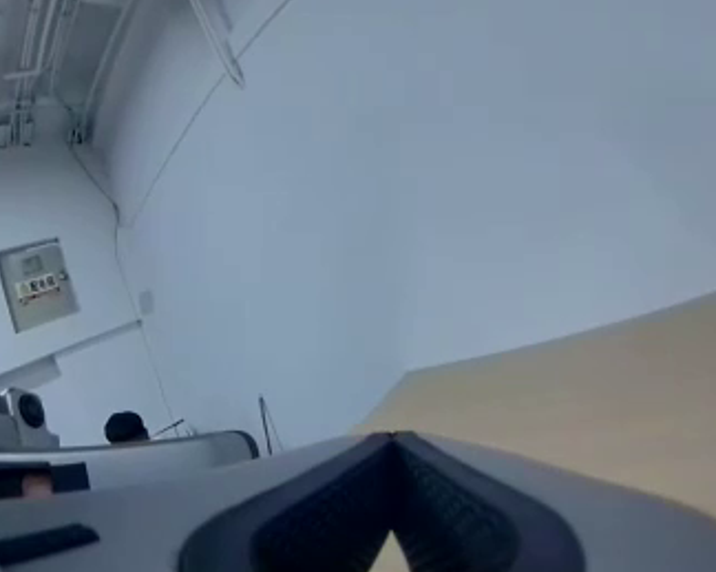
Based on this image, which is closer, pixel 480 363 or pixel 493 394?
pixel 493 394

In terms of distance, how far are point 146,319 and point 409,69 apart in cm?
252.1

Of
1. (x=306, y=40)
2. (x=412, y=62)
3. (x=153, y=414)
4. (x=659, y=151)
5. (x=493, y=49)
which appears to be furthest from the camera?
(x=153, y=414)

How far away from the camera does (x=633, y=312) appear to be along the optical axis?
0.646 meters

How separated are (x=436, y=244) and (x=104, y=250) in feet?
8.517

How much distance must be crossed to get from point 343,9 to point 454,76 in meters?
0.452

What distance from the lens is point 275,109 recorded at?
44.15 inches

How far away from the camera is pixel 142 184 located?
1.903 metres

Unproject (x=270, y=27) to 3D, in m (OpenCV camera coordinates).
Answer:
(-0.340, -0.951, 1.038)

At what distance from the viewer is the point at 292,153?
1126 mm

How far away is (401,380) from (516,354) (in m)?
0.382

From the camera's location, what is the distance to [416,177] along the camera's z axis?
89.2cm

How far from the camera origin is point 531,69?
637 millimetres

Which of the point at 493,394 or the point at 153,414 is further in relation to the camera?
the point at 153,414

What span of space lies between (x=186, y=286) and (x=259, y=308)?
2.192 feet

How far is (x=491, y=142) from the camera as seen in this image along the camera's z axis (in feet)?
2.452

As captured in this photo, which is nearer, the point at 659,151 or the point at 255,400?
the point at 659,151

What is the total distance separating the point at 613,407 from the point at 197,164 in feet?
5.797

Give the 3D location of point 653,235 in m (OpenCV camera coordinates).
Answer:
(0.658, -0.113, 0.582)

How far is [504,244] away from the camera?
801mm

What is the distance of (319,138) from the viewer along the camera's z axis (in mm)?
1045

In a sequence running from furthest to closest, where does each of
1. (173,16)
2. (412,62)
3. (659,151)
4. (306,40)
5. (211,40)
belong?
(173,16) > (211,40) > (306,40) > (412,62) > (659,151)

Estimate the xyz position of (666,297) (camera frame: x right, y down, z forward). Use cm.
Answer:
(70.9, 2.9, 59.1)
